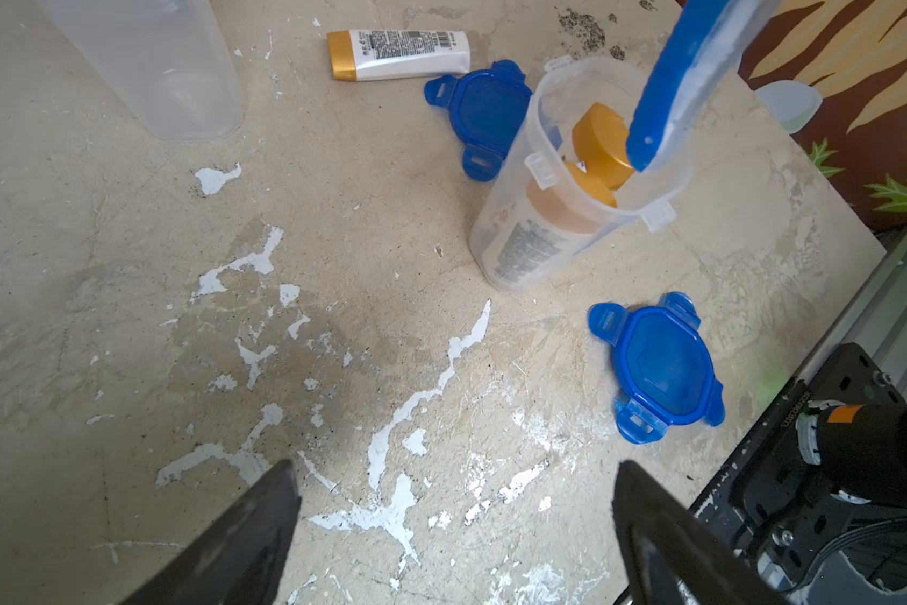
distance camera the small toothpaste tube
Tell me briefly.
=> Approximately 11.5 inches.
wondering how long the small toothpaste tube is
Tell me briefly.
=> It comes to about 4.6 inches.
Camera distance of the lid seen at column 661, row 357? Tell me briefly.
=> Around 11.3 inches.
